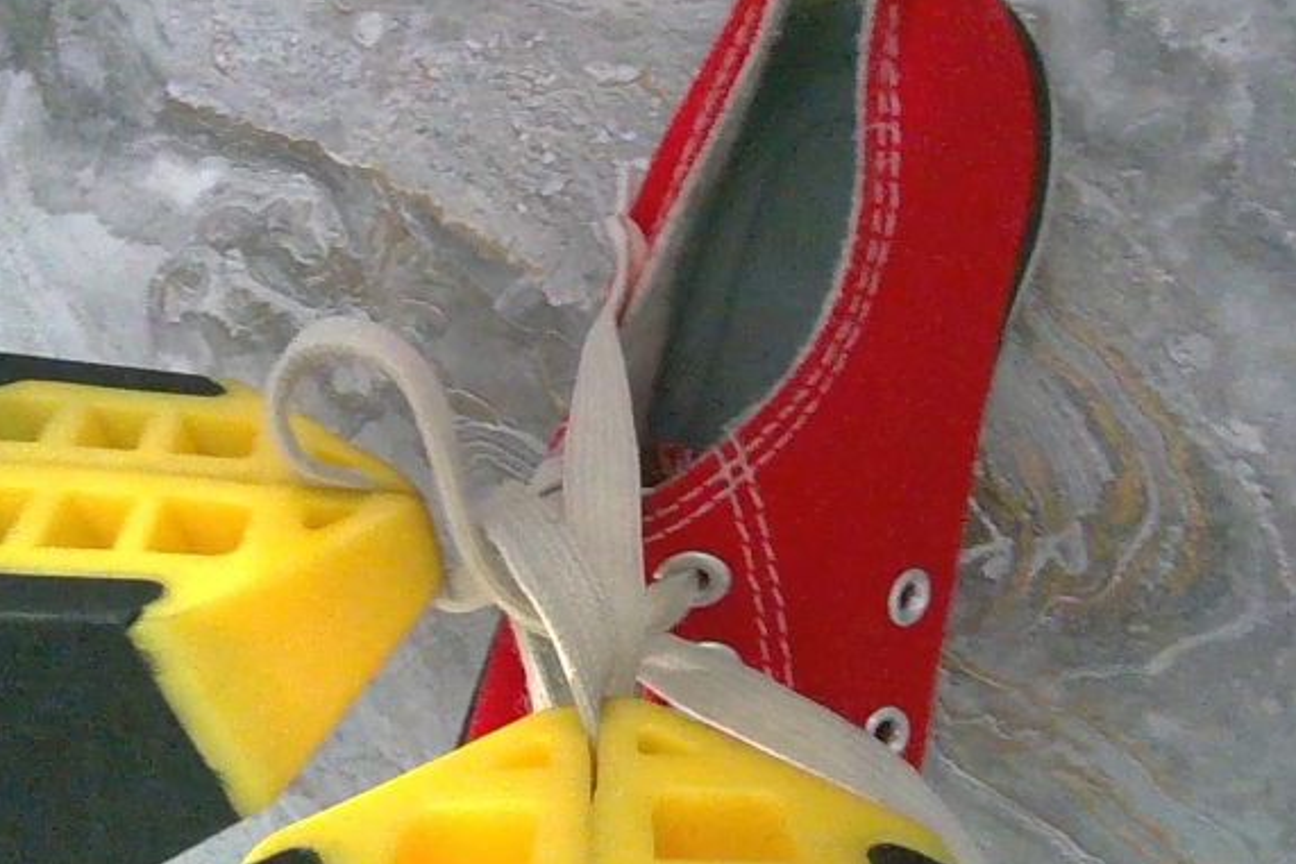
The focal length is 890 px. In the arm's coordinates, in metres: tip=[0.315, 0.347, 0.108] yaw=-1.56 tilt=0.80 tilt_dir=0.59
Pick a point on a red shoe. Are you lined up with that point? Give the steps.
Red shoe: pixel (838, 212)
Going straight down, the gripper lands at: (818, 678)
Gap right in the picture ≈ 0.025 m
Gap up in the picture ≈ 0.065 m
Picture right, in the arm's axes = (cos(yaw), sin(yaw)) = (cos(-1.56), sin(-1.56)) = (0.011, -1.000)
Picture up, in the arm's axes = (-sin(yaw), cos(yaw)) = (1.000, 0.011)
Move = gap right × picture right + gap up × picture up = 0.025 × (0.011, -1.000) + 0.065 × (1.000, 0.011) = (0.065, -0.024) m
Target = tip + move = (0.315, 0.347) + (0.065, -0.024) = (0.380, 0.323) m
Length of the move = √(0.065² + (-0.024)²) = 0.069 m
Lined up (within 0.02 m)? 0.069 ≥ 0.02, so no
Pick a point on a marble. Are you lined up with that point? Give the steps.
Marble: pixel (182, 114)
Going straight down, the gripper lands at: (818, 678)
Gap right in the picture ≈ -0.188 m
Gap up in the picture ≈ 0.169 m
Picture right, in the arm's axes = (cos(yaw), sin(yaw)) = (cos(-1.56), sin(-1.56)) = (0.011, -1.000)
Picture up, in the arm's axes = (-sin(yaw), cos(yaw)) = (1.000, 0.011)
Move = gap right × picture right + gap up × picture up = -0.188 × (0.011, -1.000) + 0.169 × (1.000, 0.011) = (0.167, 0.190) m
Target = tip + move = (0.315, 0.347) + (0.167, 0.190) = (0.482, 0.537) m
Length of the move = √(0.167² + 0.190²) = 0.253 m
Lined up (within 0.02 m)? 0.253 ≥ 0.02, so no
